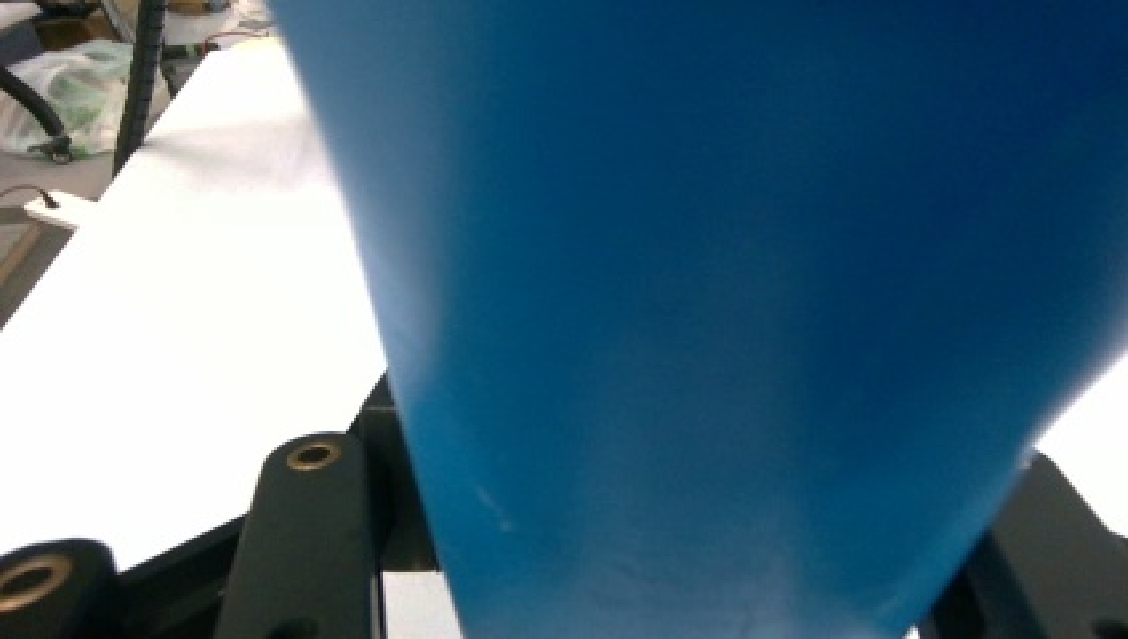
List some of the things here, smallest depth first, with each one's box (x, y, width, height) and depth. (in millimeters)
white power strip: [24, 192, 72, 40]; 1398 mm
clear plastic bag: [0, 40, 168, 117]; 1631 mm

